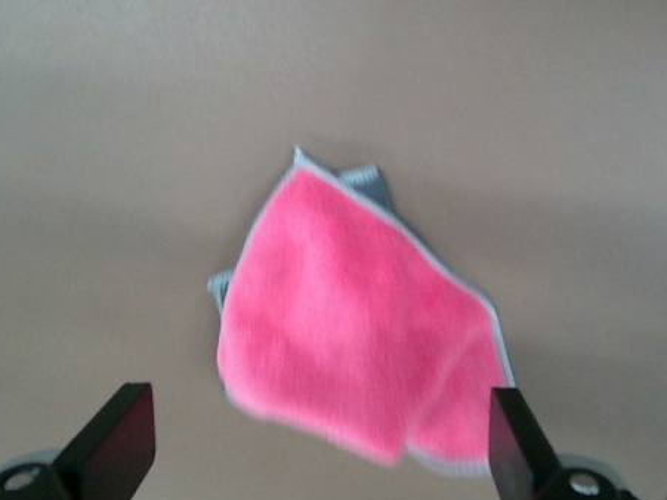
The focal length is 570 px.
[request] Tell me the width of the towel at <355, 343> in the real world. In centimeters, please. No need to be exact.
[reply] 11 centimeters.
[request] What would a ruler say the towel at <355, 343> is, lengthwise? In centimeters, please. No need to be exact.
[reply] 16 centimeters.
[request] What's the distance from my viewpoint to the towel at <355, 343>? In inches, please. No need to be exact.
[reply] 11 inches.
